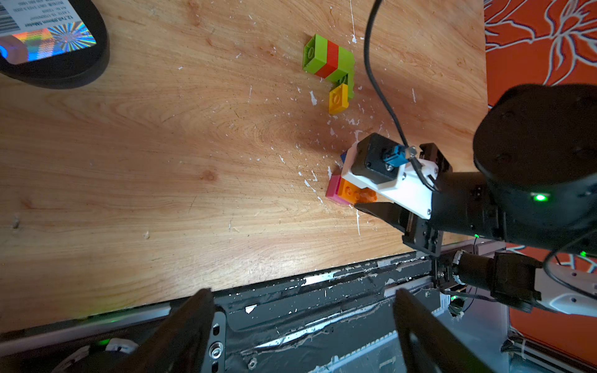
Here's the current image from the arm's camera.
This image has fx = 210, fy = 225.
tool-frame up/down offset to the yellow brick: Up: 0.05 m.
tool-frame up/down offset to the tape roll: Up: 0.10 m.
the tape roll depth from viewpoint: 0.16 m.
the yellow brick range from camera: 0.30 m.
required lateral move for the yellow brick: Right.
